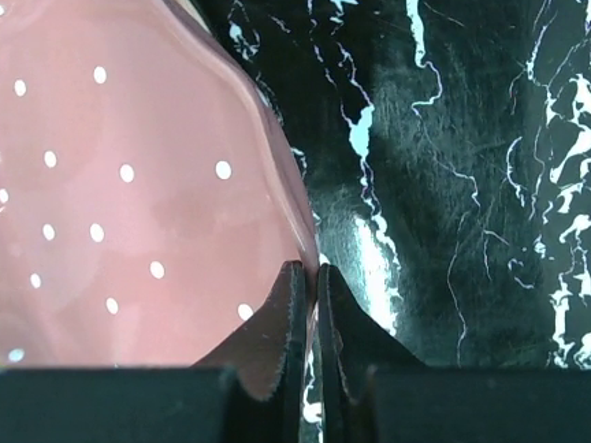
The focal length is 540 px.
Prompt: Is distance camera to the surface at column 145, row 56 smaller than 0.2 meters? Reply YES or NO.
Response: YES

Prompt: Guess how far the surface at column 467, row 7 is from the lens. In meters, please. Round it. Use a full sentence.
Response: The surface at column 467, row 7 is at a depth of 0.26 meters.

Prompt: What's the camera's distance to the surface at column 177, row 114? In meters, please. Round it. Use a full sentence.
Response: The camera's distance to the surface at column 177, row 114 comes out to 0.15 meters.

Prompt: The surface at column 137, row 252 or the surface at column 237, row 56: which one is nearer the camera? Use a full sentence.
Response: In the comparison between the surface at column 137, row 252 and the surface at column 237, row 56, the closer to the camera is the surface at column 137, row 252.

Prompt: Compute the depth of the surface at column 222, row 137 in camera coordinates. In meters, please. Round it. Use a full sentence.
Response: The surface at column 222, row 137 lies at roughly 0.15 meters from the camera.

Prompt: I'd like to know the distance between the surface at column 237, row 56 and the surface at column 62, row 265. In meters, please. Round it. Use a full sentence.
Response: The distance separating the surface at column 237, row 56 and the surface at column 62, row 265 is roughly 0.14 meters.

